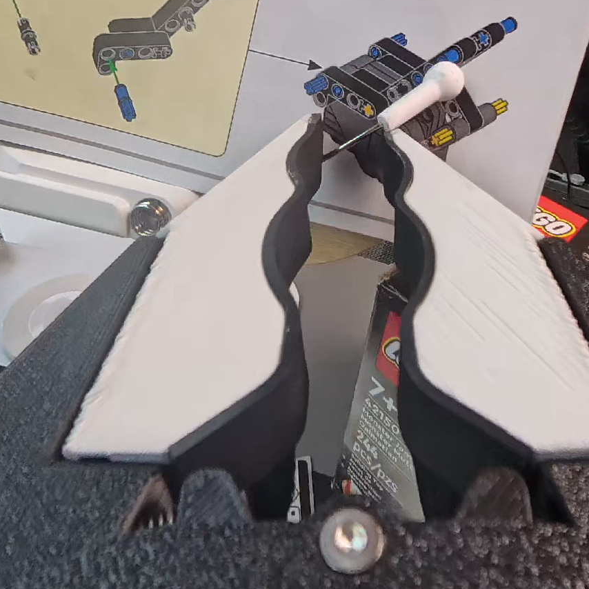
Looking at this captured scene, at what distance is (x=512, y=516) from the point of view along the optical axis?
0.198 feet

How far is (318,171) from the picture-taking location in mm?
123

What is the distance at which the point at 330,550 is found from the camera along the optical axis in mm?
57

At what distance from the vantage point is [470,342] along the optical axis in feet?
0.25

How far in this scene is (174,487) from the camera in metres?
0.07

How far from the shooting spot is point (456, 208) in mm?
99

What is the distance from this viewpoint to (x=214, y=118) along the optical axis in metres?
0.16

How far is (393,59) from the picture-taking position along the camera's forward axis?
0.454 ft
